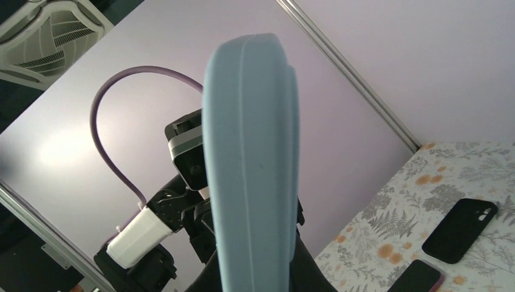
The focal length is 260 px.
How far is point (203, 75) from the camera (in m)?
0.821
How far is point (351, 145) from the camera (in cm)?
88.3
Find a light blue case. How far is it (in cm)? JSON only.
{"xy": [251, 100], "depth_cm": 5.2}
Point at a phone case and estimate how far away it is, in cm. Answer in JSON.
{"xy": [449, 241], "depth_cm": 51.0}
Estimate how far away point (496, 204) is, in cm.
50.7
